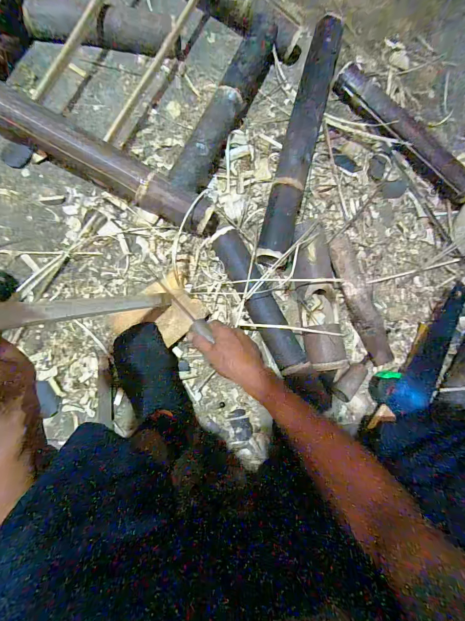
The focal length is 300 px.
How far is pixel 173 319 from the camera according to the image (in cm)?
57.0

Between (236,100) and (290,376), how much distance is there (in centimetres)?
56.9

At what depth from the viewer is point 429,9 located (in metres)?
0.76

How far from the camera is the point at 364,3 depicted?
0.77m

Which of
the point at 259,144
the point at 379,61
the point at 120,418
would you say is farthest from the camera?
the point at 379,61

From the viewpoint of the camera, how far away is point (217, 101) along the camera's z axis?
58.9 centimetres

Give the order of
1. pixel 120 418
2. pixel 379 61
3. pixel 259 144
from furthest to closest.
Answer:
pixel 379 61 > pixel 259 144 > pixel 120 418

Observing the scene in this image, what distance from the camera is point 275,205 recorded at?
60.5cm

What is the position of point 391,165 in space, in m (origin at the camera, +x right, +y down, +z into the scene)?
(0.372, -0.338, 0.698)

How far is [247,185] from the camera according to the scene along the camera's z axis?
0.63m

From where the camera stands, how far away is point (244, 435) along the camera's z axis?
603 millimetres

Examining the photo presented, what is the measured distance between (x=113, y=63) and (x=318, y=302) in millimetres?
665

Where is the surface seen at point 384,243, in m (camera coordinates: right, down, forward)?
(0.355, -0.156, 0.698)

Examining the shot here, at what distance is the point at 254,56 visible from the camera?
24.92 inches

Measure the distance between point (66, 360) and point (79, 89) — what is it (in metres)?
0.55

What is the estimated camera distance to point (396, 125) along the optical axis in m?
0.67

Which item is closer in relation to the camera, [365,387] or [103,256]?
[103,256]

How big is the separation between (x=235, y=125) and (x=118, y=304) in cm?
45.2

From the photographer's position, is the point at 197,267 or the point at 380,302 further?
the point at 380,302

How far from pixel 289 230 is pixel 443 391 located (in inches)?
19.01

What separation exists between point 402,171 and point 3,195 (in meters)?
0.86

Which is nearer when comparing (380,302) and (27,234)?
(27,234)

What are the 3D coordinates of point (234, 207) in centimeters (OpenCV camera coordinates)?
(0.4, -21.5, 62.2)
